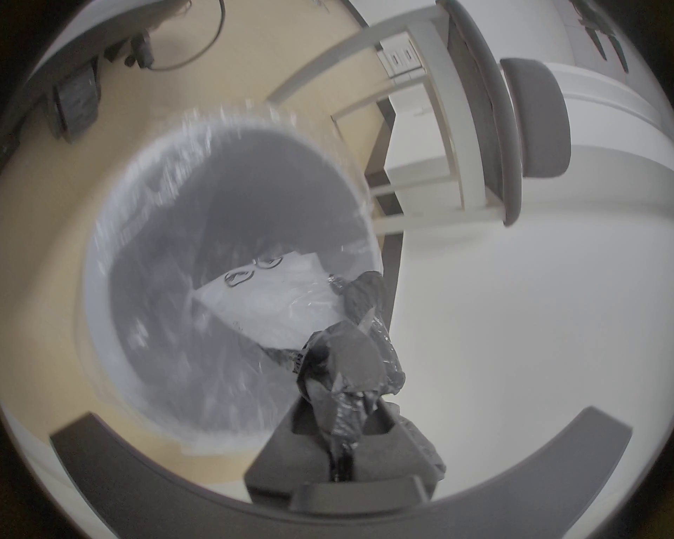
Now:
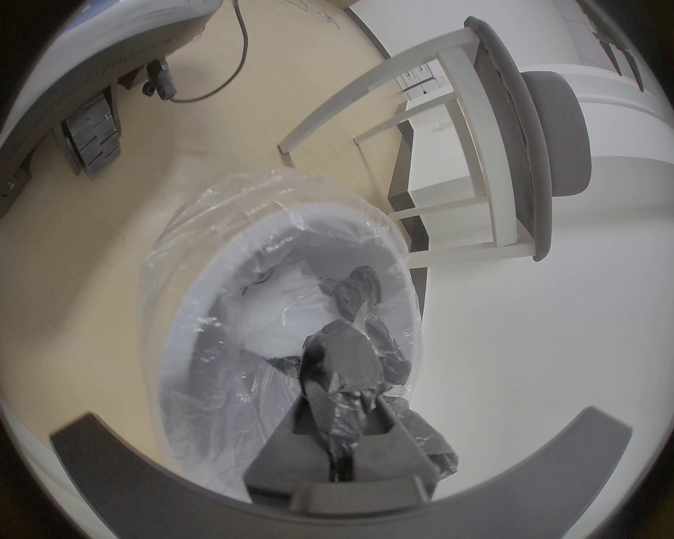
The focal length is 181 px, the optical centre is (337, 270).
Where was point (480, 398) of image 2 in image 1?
[456, 373]
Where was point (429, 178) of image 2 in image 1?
[406, 157]
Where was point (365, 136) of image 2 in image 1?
[343, 113]
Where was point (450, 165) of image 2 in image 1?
[427, 145]
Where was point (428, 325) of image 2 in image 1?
[403, 302]
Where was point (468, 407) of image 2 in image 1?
[444, 382]
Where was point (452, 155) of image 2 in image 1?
[430, 136]
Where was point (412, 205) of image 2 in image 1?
[387, 182]
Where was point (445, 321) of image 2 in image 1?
[420, 297]
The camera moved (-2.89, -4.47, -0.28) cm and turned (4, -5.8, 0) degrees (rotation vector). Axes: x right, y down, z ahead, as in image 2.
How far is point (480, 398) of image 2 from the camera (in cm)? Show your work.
Match in image 1: (456, 373)
Lens distortion: too large to triangulate
Depth by eye ≈ 39.6 cm
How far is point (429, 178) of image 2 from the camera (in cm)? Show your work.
Match in image 1: (406, 157)
Lens distortion: too large to triangulate
Depth by eye ≈ 65.9 cm
